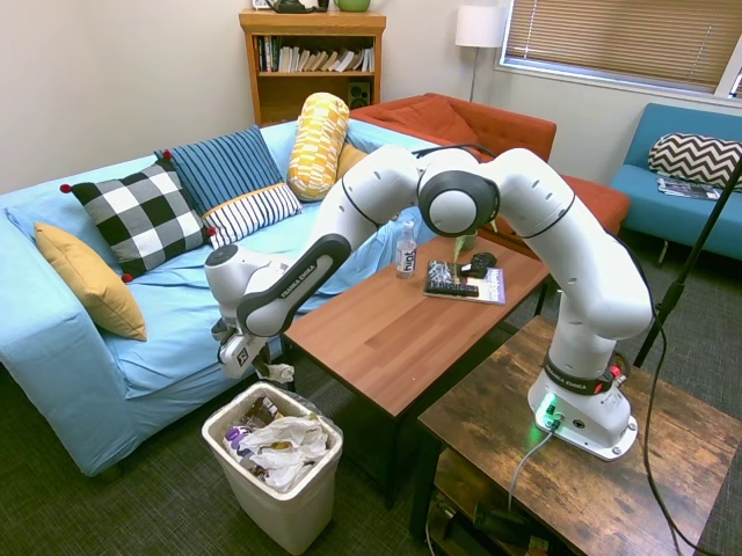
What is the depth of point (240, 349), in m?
0.949
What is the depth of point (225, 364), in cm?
93.5
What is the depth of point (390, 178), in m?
0.742
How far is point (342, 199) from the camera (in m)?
0.773
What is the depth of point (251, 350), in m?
0.984
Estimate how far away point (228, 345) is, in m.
0.934
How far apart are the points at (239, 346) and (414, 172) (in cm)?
50.1
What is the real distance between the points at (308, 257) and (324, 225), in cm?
6.0
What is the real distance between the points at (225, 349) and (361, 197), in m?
0.423
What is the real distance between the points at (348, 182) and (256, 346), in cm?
43.9
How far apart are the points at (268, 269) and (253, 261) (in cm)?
3.4
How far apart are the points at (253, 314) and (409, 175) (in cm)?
36.1
